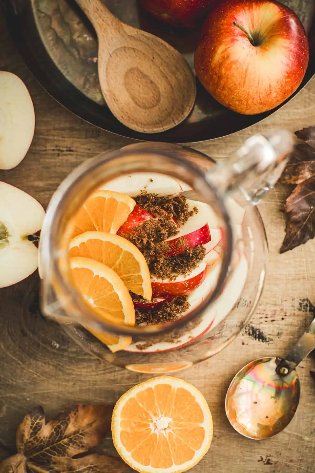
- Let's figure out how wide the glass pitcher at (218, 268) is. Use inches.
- 5.9 in
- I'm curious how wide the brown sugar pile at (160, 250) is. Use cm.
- 5.7 cm
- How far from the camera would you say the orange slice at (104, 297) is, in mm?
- 387 mm
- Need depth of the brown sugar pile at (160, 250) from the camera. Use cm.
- 40.4 cm
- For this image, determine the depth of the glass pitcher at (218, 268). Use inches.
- 15.9 in
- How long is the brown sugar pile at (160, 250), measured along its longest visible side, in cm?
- 8.4 cm
